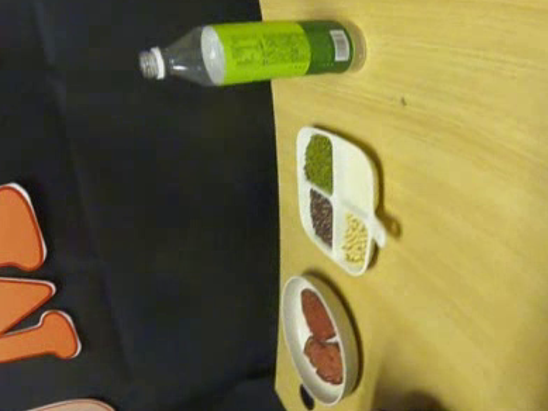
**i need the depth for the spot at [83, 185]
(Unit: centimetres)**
Approximately 60.5 centimetres.

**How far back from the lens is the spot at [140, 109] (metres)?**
Approximately 0.600 metres.

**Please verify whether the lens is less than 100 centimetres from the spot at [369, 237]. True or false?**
True.

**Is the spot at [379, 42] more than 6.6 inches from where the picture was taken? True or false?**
True.

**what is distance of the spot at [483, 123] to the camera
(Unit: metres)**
Approximately 0.320 metres.

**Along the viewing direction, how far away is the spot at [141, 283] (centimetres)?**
Approximately 71.3 centimetres.

